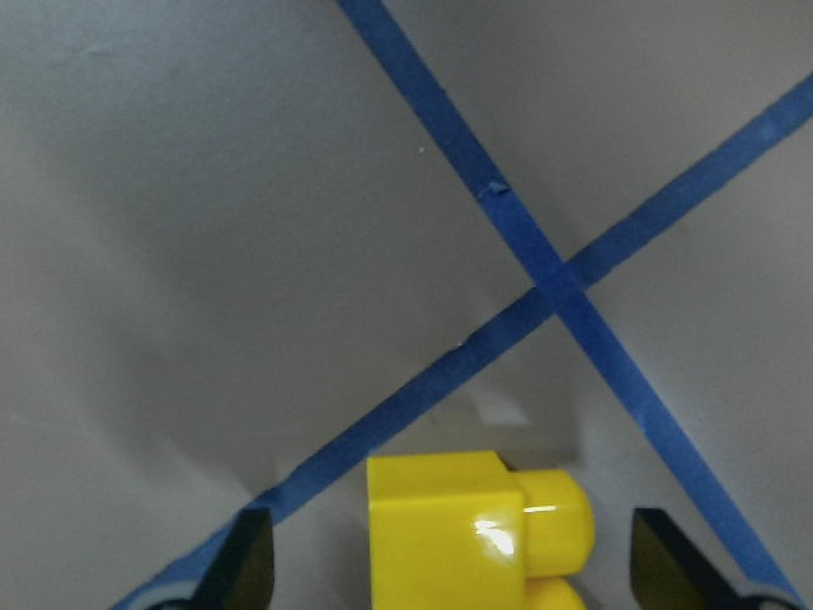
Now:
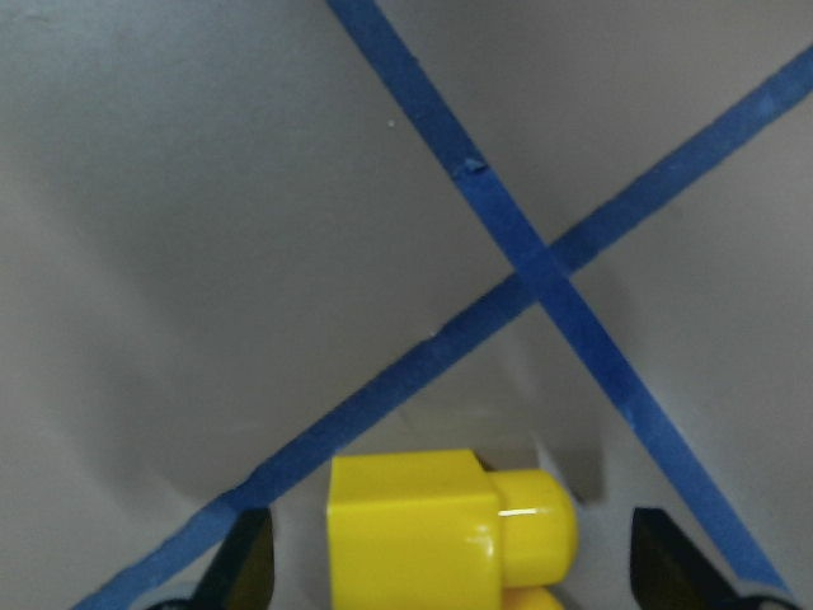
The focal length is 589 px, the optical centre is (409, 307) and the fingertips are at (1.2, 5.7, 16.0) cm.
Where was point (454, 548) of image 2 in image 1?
[483, 541]
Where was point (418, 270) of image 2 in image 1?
[446, 284]
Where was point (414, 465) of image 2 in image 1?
[444, 465]
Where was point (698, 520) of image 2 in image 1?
[705, 518]
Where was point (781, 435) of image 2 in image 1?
[782, 438]
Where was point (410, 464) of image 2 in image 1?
[440, 464]
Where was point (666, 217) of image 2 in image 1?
[674, 236]
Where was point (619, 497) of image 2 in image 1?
[631, 496]
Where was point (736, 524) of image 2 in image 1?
[740, 521]
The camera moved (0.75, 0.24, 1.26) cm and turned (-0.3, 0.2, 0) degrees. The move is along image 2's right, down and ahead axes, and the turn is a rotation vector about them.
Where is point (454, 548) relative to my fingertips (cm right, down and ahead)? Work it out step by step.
In image 1: (483, 541)
Lens distortion: small
Corrected for the turn = (483, 541) rotated by (0.3, -0.2, 0) degrees = (481, 537)
Parallax in x = 481 - 454 = 27 px
Pixels from centre = 481 - 409 = 72 px
Depth = (focal length · move right - pixels from centre · move ahead) / parallax = (589 · 0.75 - 72 · 1.26) / 27 = (441.75 - 90.72) / 27 = 351.03 / 27 = 13.0 cm
Right of the camera = (x - centre x) · depth / focal length = (454 - 409) · 13.0 / 589 = 1.0 cm
Down from the camera = (y - centre y) · depth / focal length = (548 - 307) · 13.0 / 589 = 5.3 cm
Offset = (right, down, depth) - fingertips = (1.0, 5.3, 13.0) - (1.2, 5.7, 16.0) = (-0.2, -0.4, -3.0) cm
Between the fingers? maybe
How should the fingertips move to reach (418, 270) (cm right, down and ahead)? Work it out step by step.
In image 1: (446, 284)
Lens distortion: small
Corrected for the turn = (446, 284) rotated by (0.3, -0.2, 0) degrees = (444, 281)
Parallax in x = 444 - 418 = 26 px
Pixels from centre = 444 - 409 = 35 px
Depth = (focal length · move right - pixels from centre · move ahead) / parallax = (589 · 0.75 - 35 · 1.26) / 26 = (441.75 - 44.1) / 26 = 397.65 / 26 = 15.3 cm
Right of the camera = (x - centre x) · depth / focal length = (418 - 409) · 15.3 / 589 = 0.2 cm
Down from the camera = (y - centre y) · depth / focal length = (270 - 307) · 15.3 / 589 = -1.0 cm
Offset = (right, down, depth) - fingertips = (0.2, -1.0, 15.3) - (1.2, 5.7, 16.0) = (-1.0, -6.7, -0.7) cm
Between the fingers? no
